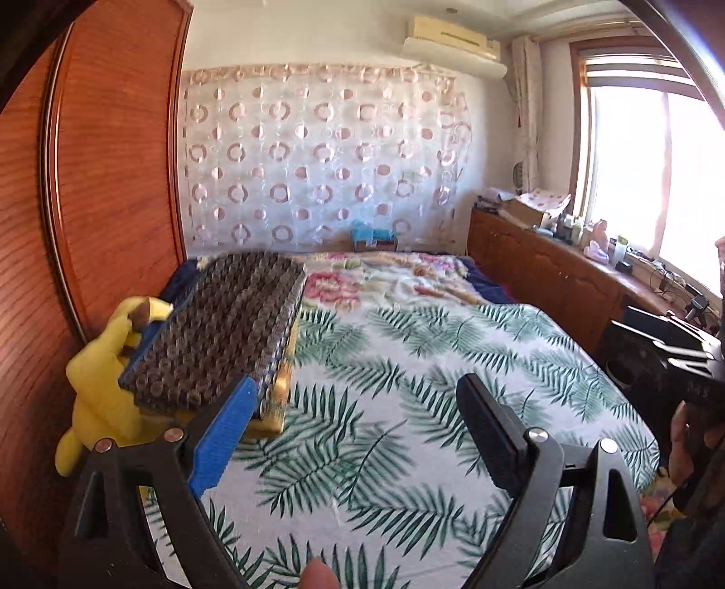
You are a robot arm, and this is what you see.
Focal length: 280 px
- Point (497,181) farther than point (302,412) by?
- 5.5 ft
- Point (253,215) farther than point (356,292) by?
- 2.4 ft
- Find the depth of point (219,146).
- 5.1 ft
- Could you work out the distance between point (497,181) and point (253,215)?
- 6.4 ft
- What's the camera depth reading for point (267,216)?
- 6.1 ft
